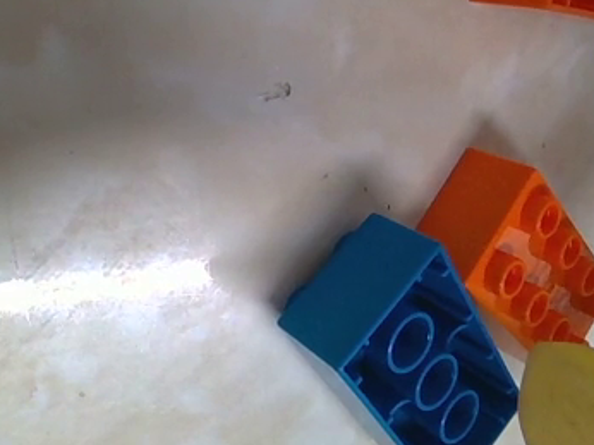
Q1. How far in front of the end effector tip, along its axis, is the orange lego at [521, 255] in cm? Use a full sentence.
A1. The forward offset of the orange lego at [521, 255] from the gripper's fingertips along the gripper's pointing direction is 6 cm.

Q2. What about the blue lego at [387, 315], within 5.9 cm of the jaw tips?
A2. yes

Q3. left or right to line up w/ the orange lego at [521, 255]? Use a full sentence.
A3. Measured against the claw, the orange lego at [521, 255] lies right.

